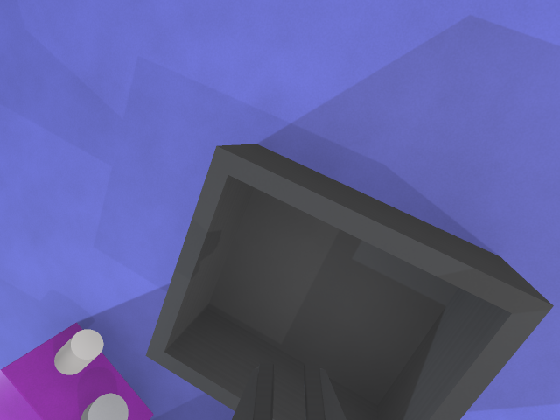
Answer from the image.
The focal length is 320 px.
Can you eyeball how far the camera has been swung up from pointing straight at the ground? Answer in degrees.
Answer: about 20 deg
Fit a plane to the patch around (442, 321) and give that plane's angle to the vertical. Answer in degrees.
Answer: about 1 deg
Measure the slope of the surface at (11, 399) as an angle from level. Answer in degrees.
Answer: about 0 deg
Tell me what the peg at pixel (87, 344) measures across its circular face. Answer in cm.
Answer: about 2 cm
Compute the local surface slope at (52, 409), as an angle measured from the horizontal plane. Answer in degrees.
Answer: about 90 deg
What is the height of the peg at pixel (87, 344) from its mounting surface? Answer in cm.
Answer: about 2 cm
